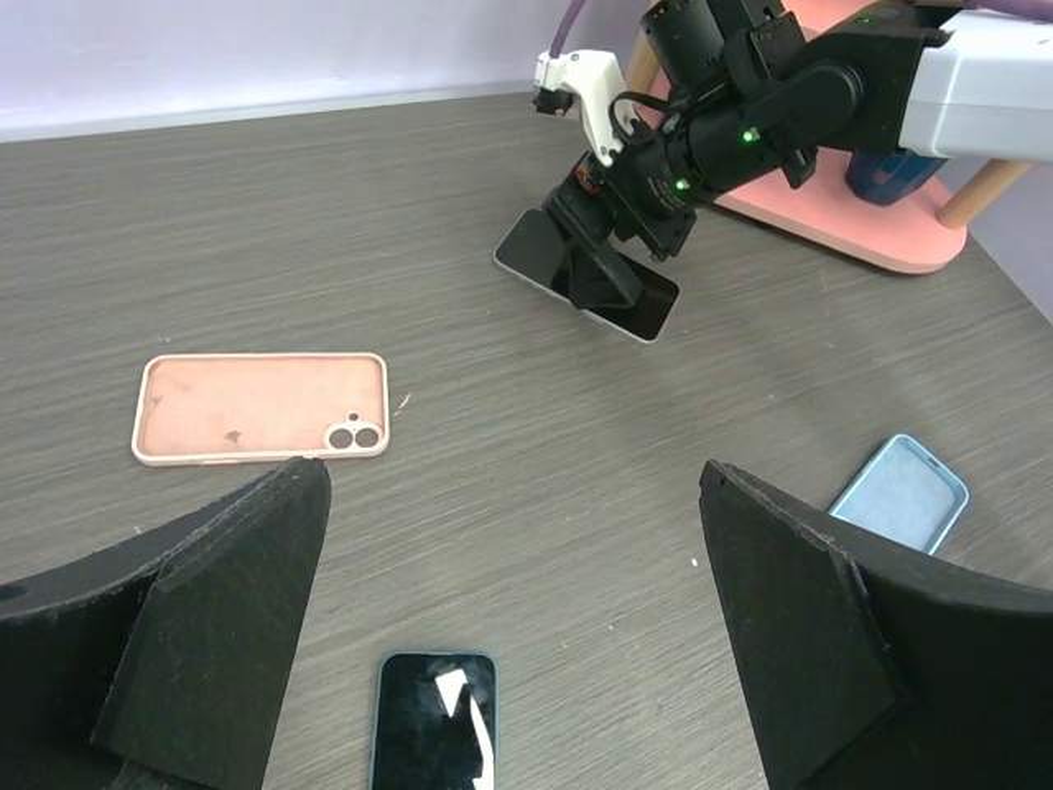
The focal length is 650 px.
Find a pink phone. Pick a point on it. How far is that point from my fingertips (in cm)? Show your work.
Where the fingertips would meet: pixel (513, 477), depth ≈ 14.9 cm
Pink phone: pixel (209, 407), depth ≈ 44.2 cm
Ahead = object depth - fingertip depth = 44.2 - 14.9 = 29.3 cm
Right of the fingertips ≈ -21.6 cm
Down from the fingertips ≈ -1.2 cm
Straight-line distance = sqrt(ahead^2 + right^2 + down^2) = sqrt(29.3^2 + (-21.6)^2 + (-1.2)^2) = 36.4 cm
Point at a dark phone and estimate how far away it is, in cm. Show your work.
Location: (436, 698)
Edge pixels: (375, 721), (496, 721)
Apparent size = 496 - 375 = 121 px
Actual size ≈ 6.9 cm
Distance = focal length * actual size / apparent size = 650 * 6.9 / 121 = 37.1 cm
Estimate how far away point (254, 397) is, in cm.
45.2
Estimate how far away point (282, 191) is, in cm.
55.5
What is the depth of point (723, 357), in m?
0.560
